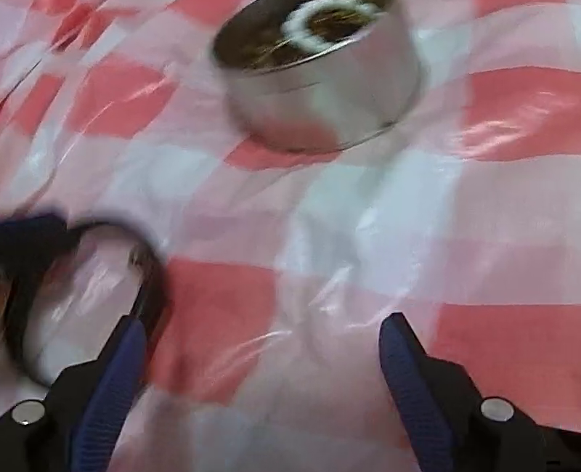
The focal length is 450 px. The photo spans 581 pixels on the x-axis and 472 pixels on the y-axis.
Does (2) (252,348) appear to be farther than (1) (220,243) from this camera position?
No

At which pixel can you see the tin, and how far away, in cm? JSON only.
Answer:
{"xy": [332, 96], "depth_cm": 17.6}

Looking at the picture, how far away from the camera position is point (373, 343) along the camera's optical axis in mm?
138

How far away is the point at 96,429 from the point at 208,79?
0.719 feet

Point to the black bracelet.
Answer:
[152,285]

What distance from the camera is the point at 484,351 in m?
0.122

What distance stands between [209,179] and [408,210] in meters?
0.093

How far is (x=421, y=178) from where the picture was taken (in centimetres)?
15.9

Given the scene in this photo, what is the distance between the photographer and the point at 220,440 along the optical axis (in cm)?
13.1

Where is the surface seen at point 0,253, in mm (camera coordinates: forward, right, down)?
(148, -113, 8)

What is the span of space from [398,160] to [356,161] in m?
0.021

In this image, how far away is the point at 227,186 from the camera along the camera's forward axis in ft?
0.652

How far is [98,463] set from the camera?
76 millimetres

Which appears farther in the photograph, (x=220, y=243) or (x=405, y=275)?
(x=220, y=243)

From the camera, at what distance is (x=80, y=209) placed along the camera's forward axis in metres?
0.206

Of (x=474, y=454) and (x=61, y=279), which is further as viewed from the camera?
(x=61, y=279)

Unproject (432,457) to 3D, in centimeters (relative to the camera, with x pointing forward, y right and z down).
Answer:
(7.9, 2.9, 4.5)

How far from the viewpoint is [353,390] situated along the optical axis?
13.0cm

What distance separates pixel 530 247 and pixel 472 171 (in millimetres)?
37
